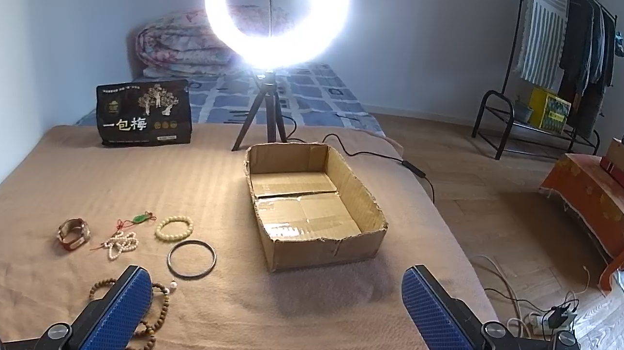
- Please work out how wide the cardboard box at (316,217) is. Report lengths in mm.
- Close to 186 mm.
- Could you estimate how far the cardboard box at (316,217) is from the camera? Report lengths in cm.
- Close to 48.7 cm.
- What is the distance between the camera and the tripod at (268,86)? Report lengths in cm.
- The tripod at (268,86) sits about 58.6 cm away.
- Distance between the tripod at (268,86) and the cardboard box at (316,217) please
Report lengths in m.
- Roughly 0.284 m in a straight line.
